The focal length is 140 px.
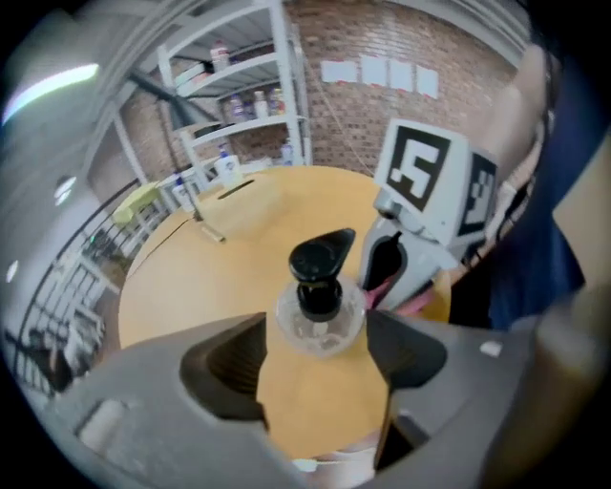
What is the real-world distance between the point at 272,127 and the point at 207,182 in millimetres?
852

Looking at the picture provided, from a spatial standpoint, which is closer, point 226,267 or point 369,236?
point 369,236

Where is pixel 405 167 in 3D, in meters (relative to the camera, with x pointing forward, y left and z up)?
(0.085, -0.067, 0.053)

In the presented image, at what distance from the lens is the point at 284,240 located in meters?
0.319

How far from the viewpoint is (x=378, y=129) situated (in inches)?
43.13

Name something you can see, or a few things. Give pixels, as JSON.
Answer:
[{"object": "clear soap dispenser", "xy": [321, 304]}]

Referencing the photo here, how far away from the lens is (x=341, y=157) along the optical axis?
136.0 centimetres

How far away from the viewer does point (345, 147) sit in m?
1.284

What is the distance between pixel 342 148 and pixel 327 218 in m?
1.320

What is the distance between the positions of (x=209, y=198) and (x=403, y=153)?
434mm

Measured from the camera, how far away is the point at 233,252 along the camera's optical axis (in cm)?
30.0

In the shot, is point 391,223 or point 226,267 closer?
point 391,223

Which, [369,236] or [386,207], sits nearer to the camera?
[386,207]

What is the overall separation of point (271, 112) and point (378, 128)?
3.223 ft

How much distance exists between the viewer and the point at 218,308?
0.687ft

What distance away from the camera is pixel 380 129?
109.1 centimetres

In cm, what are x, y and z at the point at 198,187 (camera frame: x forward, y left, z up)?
(116.3, 113.0, 54.5)

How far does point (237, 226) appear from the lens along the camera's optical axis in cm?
34.5
